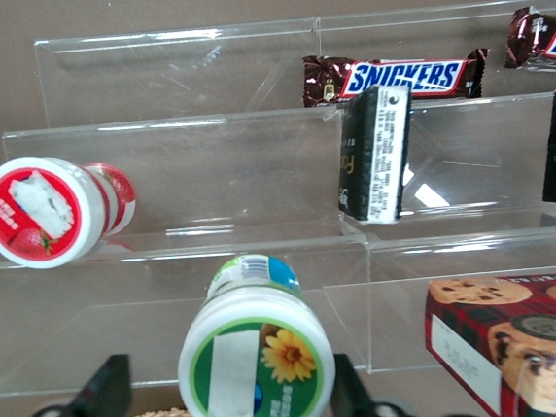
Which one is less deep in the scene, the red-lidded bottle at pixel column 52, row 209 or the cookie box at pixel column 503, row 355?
the cookie box
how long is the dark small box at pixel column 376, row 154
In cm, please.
Approximately 7 cm.
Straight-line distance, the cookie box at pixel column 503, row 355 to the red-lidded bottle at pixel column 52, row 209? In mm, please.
That's roughly 204 mm.
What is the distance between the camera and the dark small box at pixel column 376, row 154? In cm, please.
20 cm, roughly.
